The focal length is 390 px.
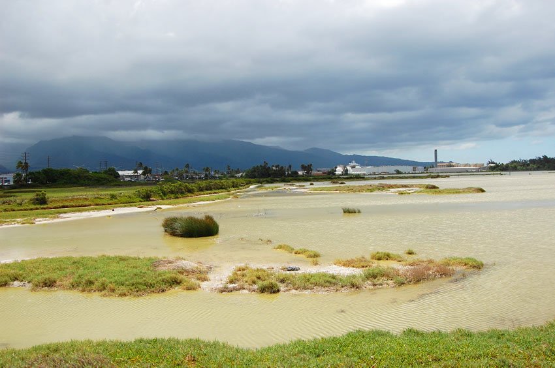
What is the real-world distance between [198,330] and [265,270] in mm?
5541

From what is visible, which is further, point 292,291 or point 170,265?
point 170,265

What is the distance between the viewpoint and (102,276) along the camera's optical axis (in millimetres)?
14352

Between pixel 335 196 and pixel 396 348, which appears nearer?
pixel 396 348

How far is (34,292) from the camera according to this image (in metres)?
13.5

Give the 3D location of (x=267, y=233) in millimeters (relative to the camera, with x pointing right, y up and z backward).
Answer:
(-720, -3552, -27625)

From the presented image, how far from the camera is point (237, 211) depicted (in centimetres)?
4812

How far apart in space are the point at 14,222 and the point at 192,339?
39.6 m

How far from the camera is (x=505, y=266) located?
51.0 ft

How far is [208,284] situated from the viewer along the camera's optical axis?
14016 mm

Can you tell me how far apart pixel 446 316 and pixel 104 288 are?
10.9 meters

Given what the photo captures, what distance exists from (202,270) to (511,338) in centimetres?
1134

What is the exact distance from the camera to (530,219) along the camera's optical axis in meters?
30.1

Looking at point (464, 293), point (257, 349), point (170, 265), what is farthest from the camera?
point (170, 265)

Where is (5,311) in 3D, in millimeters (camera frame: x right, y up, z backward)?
(-8100, -3802, -11570)

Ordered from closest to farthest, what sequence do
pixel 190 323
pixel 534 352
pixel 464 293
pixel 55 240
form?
pixel 534 352 → pixel 190 323 → pixel 464 293 → pixel 55 240

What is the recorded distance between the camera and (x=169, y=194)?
77.4m

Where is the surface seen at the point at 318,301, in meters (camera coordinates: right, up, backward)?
(1.25, -3.55, -11.75)

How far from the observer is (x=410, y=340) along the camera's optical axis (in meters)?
7.56

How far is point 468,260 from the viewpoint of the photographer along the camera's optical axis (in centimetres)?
1603

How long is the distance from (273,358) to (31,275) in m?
12.5

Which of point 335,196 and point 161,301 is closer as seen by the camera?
point 161,301

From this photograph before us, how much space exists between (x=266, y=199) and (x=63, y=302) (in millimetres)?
55885
